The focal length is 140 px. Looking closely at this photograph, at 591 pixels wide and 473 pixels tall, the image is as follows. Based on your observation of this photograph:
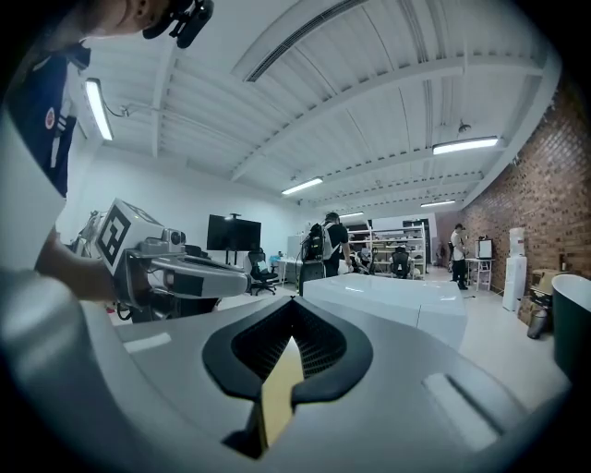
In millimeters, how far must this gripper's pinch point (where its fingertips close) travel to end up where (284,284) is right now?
4084

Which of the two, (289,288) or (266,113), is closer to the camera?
(266,113)

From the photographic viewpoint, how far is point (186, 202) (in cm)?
250.7

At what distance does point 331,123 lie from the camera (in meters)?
1.763

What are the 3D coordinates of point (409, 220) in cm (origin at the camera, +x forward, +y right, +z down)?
(405.2, 398.3, -35.4)

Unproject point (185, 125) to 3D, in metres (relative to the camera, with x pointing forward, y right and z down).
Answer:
(1.594, -1.773, -1.710)

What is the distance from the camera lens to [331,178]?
10.687 ft

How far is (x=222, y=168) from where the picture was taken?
3.012 metres

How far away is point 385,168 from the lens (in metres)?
2.670

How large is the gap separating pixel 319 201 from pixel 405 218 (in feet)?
10.232

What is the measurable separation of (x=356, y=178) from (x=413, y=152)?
1.478 meters

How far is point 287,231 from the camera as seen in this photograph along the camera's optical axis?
4520 mm

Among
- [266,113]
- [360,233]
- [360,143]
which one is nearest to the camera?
[266,113]

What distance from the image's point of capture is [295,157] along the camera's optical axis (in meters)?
2.659

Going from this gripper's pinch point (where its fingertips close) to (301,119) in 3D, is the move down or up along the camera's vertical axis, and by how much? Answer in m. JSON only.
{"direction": "up", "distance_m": 1.598}

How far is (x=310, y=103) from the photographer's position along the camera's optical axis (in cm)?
144.3

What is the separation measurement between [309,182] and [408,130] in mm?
2033

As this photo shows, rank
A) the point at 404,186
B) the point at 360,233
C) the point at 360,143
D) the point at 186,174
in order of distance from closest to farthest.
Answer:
the point at 360,143 < the point at 186,174 < the point at 404,186 < the point at 360,233

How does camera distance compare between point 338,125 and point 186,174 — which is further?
point 186,174

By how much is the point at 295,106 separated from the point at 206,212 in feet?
8.871

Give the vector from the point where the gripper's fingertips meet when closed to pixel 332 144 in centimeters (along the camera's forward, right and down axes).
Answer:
(212.0, 69.1, -158.7)

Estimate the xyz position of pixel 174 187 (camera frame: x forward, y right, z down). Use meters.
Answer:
(2.319, -2.505, -0.885)

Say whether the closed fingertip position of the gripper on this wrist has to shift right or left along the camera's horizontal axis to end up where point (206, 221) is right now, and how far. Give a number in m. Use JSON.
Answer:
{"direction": "left", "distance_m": 1.956}

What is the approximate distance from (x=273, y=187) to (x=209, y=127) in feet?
8.052

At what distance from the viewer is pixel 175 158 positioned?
7.546 ft

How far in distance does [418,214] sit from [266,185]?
515.4cm
